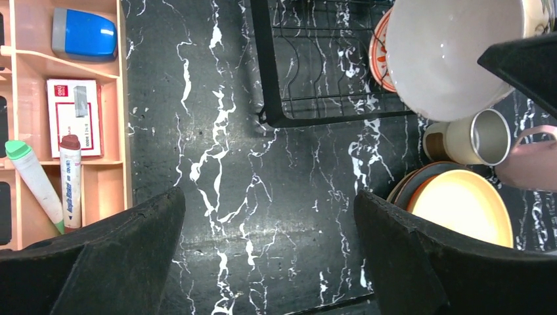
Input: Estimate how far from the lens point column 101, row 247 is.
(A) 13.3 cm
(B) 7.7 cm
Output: (B)
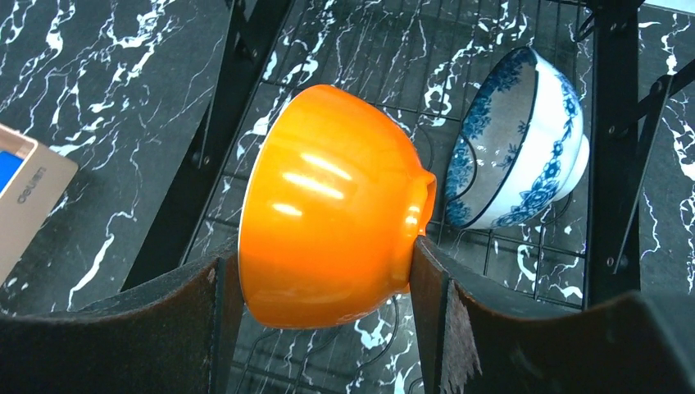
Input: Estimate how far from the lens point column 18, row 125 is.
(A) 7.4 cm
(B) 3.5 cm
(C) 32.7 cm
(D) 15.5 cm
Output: (C)
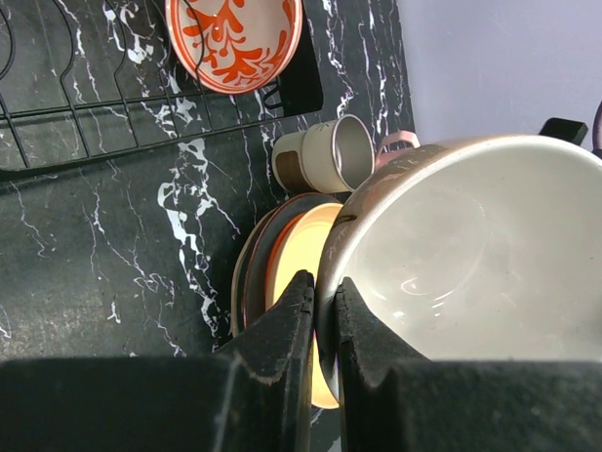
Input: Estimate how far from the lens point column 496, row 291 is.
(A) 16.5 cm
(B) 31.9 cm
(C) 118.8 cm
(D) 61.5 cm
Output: (A)
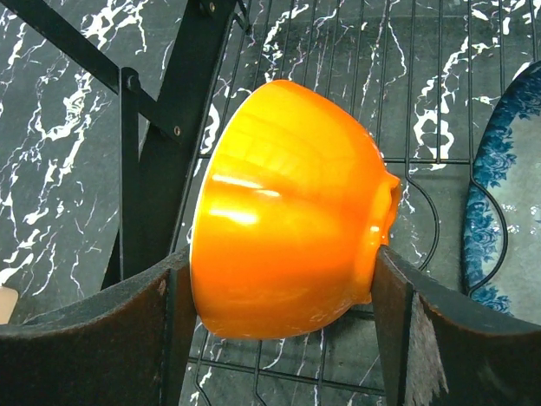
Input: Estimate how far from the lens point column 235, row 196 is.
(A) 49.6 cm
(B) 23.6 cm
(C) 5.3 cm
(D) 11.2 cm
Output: (D)
